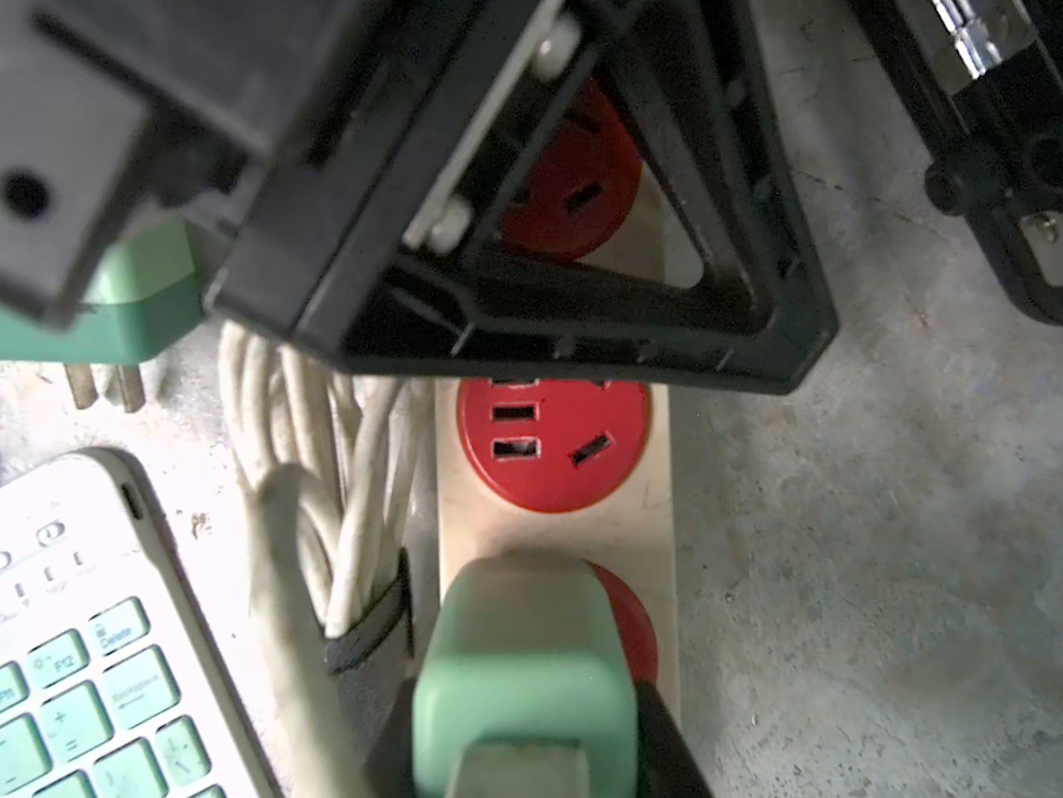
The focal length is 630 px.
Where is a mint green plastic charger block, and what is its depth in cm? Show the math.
Location: (525, 672)
Opposite edges: (413, 742), (636, 740)
Span in pixels = √((636 − 413)² + (742 − 740)²) = 223 px
Real span ≈ 2.5 cm
Distance from the camera = focal length × real span / span in pixels = 630 × 2.5 / 223 = 7.1 cm
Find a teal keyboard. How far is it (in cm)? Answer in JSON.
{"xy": [31, 797], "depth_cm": 15.1}
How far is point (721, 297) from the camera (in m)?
0.107
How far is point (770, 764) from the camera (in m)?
0.149
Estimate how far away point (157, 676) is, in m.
0.149
